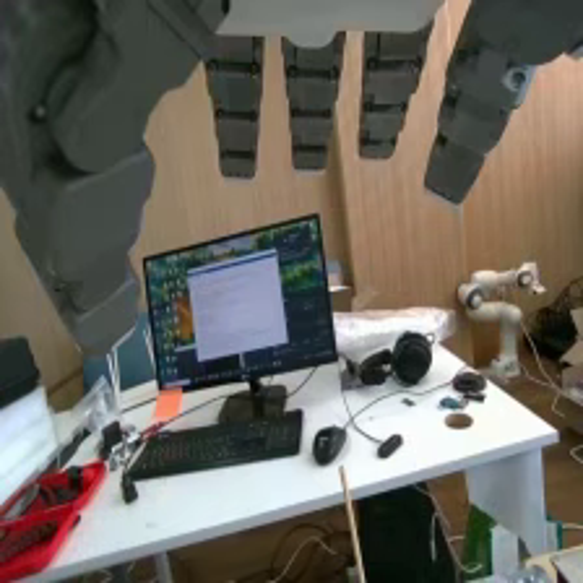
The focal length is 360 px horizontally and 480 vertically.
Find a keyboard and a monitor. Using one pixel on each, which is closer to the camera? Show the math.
Keyboard: pixel (269, 438), depth ≈ 88.5 cm
Monitor: pixel (251, 305), depth ≈ 104.2 cm
Compare the depths: 88.5 < 104.2
Closer: keyboard
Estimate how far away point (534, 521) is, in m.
0.740
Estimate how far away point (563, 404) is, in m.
2.205
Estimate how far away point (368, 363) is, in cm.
108.0
